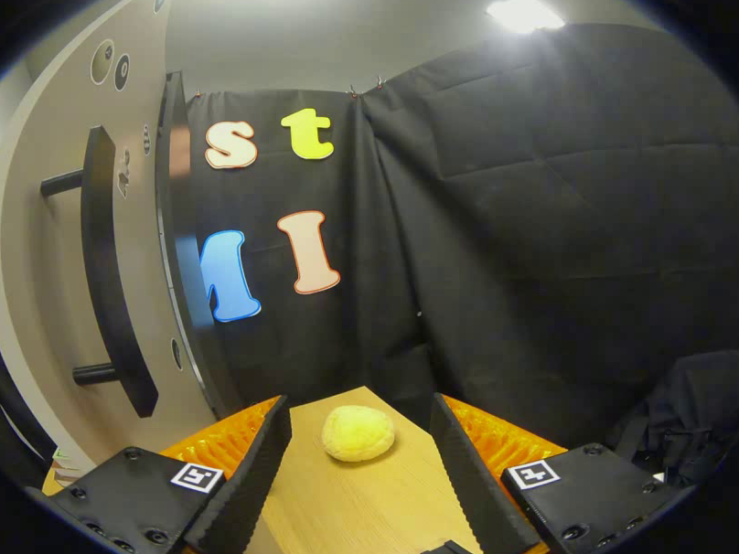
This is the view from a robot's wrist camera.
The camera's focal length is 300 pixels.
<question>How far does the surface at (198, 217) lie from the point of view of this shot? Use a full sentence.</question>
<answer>The surface at (198, 217) has a depth from the camera of 0.773 meters.</answer>
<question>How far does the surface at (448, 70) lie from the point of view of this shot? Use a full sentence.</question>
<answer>The surface at (448, 70) has a depth from the camera of 0.774 meters.</answer>
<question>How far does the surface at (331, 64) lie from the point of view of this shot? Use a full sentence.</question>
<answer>The surface at (331, 64) has a depth from the camera of 1.083 meters.</answer>
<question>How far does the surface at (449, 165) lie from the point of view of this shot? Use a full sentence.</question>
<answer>The surface at (449, 165) has a depth from the camera of 0.826 meters.</answer>
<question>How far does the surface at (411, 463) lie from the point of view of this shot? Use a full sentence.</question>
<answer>The surface at (411, 463) has a depth from the camera of 0.464 meters.</answer>
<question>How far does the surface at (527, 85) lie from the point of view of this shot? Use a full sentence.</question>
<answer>The surface at (527, 85) has a depth from the camera of 0.598 meters.</answer>
